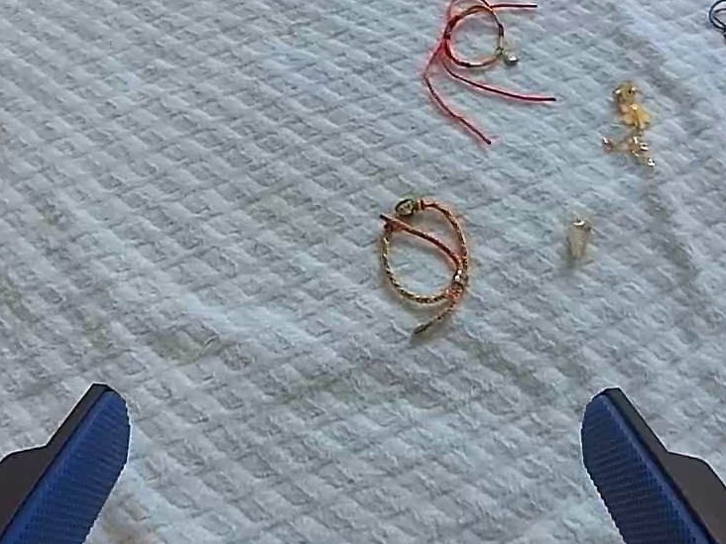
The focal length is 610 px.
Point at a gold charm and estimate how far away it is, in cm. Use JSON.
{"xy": [408, 209], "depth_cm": 33.3}
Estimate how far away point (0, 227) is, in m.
0.33
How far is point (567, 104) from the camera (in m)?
0.37
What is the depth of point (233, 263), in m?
0.33
